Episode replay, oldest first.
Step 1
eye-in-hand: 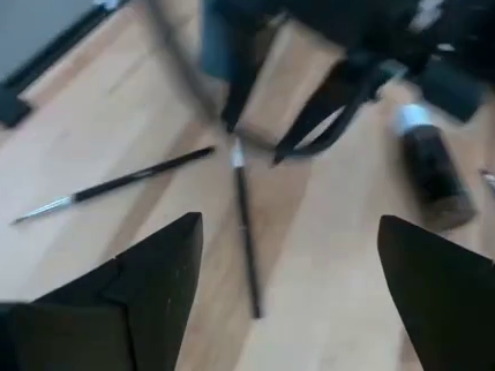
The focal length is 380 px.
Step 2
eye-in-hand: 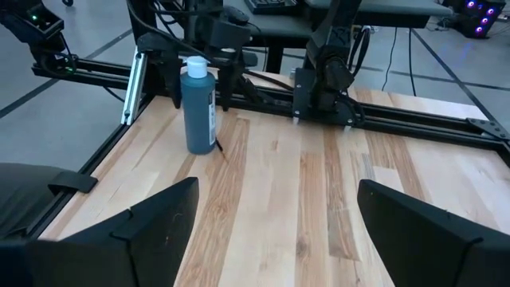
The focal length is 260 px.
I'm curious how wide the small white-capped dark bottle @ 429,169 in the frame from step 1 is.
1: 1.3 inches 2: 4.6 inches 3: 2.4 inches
1
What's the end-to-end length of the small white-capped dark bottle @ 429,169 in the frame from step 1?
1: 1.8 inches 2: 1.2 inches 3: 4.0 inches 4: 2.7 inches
3
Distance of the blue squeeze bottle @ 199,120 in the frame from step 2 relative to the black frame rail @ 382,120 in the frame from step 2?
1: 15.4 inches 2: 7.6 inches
1
